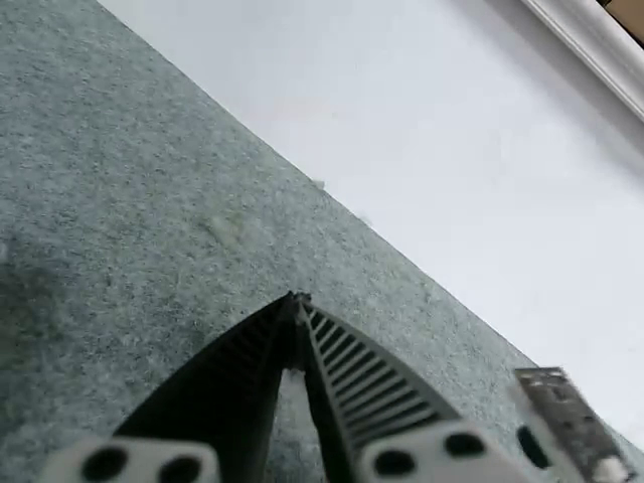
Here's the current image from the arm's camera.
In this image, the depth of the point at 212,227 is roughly 13 inches.
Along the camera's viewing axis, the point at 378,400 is 4 inches out.
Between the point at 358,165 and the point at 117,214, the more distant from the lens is the point at 358,165.
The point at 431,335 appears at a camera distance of 17 inches.
